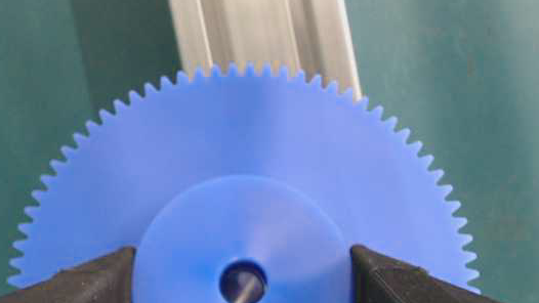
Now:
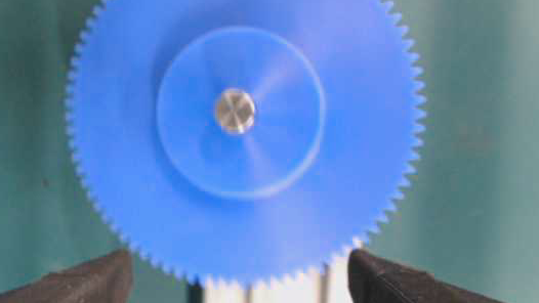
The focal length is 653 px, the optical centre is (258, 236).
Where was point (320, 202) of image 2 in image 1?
hidden
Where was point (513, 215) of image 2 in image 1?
out of view
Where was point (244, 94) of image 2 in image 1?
moved
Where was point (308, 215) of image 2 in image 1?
out of view
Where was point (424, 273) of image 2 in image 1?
on the gripper
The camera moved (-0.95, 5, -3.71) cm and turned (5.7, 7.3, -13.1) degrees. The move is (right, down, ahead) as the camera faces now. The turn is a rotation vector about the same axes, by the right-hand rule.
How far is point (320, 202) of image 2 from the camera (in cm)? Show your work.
Same point in image 1: hidden, so can't triangulate
Depth ~ 20.9 cm
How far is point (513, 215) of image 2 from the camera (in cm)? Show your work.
Same point in image 1: out of view, so can't triangulate
Depth ~ 26.4 cm
